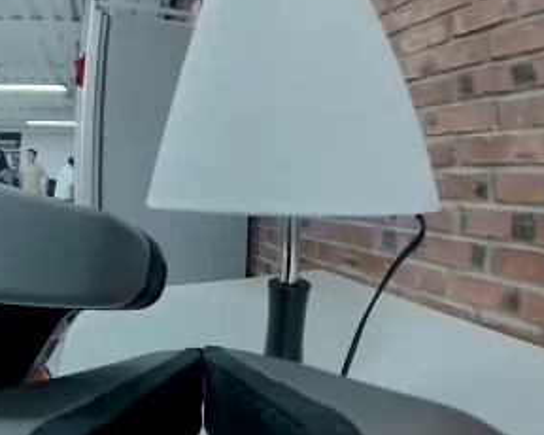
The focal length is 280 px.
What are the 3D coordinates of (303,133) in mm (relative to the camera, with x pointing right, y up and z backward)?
(16, 40, -136)

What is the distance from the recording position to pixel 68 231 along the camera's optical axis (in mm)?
55

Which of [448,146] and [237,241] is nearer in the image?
[448,146]

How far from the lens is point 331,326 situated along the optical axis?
475 millimetres

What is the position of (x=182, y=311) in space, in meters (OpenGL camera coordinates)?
(-0.155, -0.170, -0.479)

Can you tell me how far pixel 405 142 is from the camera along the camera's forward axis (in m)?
0.150

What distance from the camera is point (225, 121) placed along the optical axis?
0.148m

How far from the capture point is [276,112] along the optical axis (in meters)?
0.140

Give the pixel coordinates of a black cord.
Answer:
(382, 286)

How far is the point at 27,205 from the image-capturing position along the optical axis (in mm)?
49

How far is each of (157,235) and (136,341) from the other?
49.8cm

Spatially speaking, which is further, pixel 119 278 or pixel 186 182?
pixel 186 182

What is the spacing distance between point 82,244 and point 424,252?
61.5 cm

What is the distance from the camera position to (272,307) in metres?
0.237

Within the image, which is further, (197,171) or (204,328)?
(204,328)

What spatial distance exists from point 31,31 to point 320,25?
407.7cm

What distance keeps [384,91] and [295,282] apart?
0.502 ft

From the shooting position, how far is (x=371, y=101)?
0.474 ft
